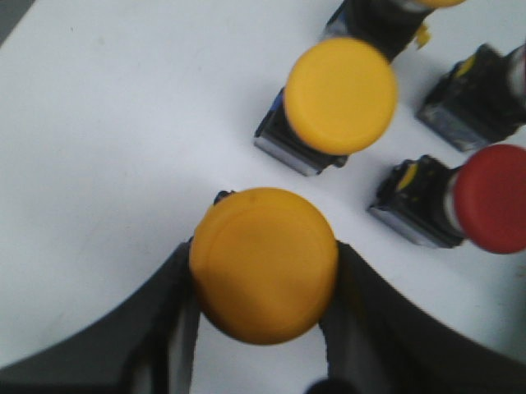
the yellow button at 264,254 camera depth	0.109 m
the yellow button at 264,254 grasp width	0.040 m
